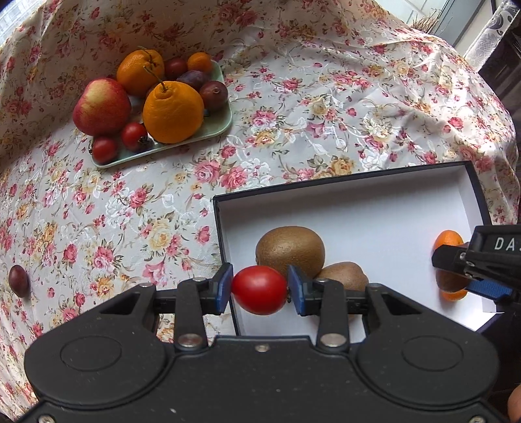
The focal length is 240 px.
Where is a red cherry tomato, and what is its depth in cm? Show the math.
Position in the image: (260, 290)
Endpoints: (259, 265), (259, 315)
Size in pixels = 315 - 265 = 50 px
True size ≈ 2.9 cm
Depth = focal length · true size / size in pixels = 240 · 2.9 / 50 = 13.9 cm
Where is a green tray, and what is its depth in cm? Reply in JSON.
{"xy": [215, 130], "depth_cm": 26.2}
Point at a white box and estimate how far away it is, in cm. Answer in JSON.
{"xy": [358, 208], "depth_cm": 23.8}
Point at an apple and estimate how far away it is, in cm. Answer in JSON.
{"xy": [102, 106], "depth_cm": 20.3}
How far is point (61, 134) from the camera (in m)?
0.260
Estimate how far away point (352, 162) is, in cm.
25.5
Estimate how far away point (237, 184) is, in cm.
24.4
